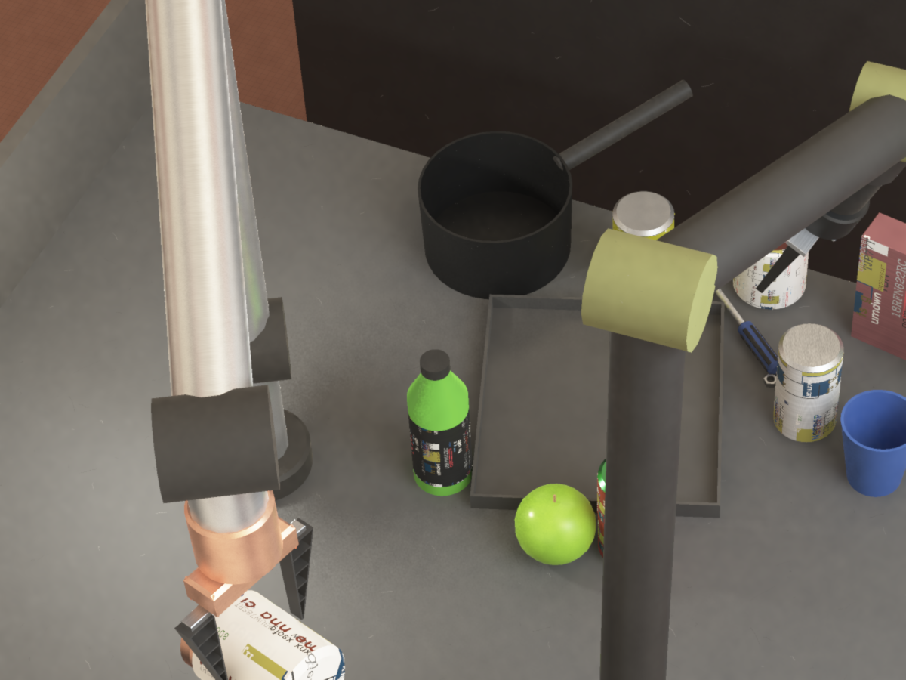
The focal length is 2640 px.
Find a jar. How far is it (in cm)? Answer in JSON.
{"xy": [269, 645], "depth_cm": 221.0}
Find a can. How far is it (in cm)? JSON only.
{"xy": [808, 382], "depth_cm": 268.4}
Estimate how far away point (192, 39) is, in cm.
219.4
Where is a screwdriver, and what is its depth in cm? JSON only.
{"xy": [753, 338], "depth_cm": 283.6}
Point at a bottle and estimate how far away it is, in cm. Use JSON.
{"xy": [439, 427], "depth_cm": 265.3}
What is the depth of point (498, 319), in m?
2.889
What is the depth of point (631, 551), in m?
2.092
